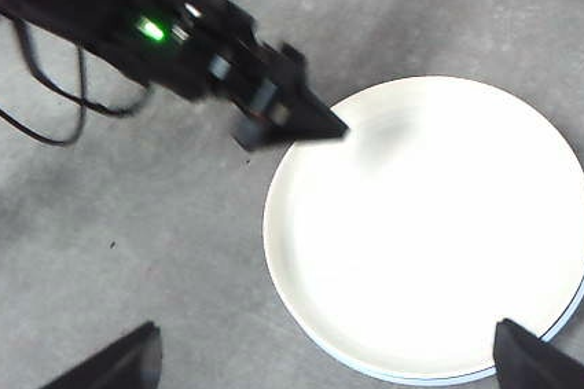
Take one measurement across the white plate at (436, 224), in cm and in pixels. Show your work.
Actual size ≈ 20.1 cm
Edges: (293, 314), (567, 143)
Size in the image = sqrt((567 - 293)^2 + (314 - 143)^2) = 323 px
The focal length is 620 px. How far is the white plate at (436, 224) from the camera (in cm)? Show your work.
Depth = focal length * actual size / size in the image = 620 * 20.1 / 323 = 38.6 cm
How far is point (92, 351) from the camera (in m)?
0.436
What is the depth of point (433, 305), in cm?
38.2
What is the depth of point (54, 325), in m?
0.456
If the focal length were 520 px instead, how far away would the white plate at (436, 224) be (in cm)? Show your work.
Depth = focal length * actual size / size in the image = 520 * 20.1 / 323 = 32.4 cm
